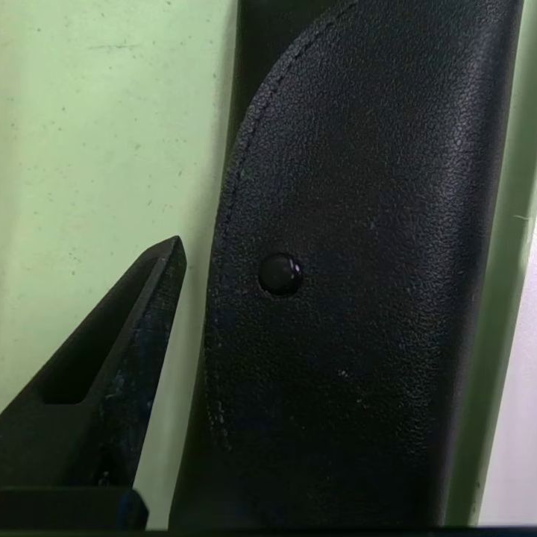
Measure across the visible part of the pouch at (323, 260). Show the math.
True size ≈ 6.3 cm
Edge pixels: (213, 246), (481, 282)
Size in pixels = √((481 − 213)² + (282 − 246)²) = 270 px
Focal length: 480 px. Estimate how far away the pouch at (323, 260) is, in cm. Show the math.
Distance from the camera = focal length × true size ÷ size in pixels = 480 × 6.3 ÷ 270 = 11.2 cm
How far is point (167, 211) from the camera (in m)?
0.136
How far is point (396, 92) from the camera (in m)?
0.105
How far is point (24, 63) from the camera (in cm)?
13.1
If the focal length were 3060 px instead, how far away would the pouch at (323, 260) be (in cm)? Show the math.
Distance from the camera = focal length × true size ÷ size in pixels = 3060 × 6.3 ÷ 270 = 71.4 cm
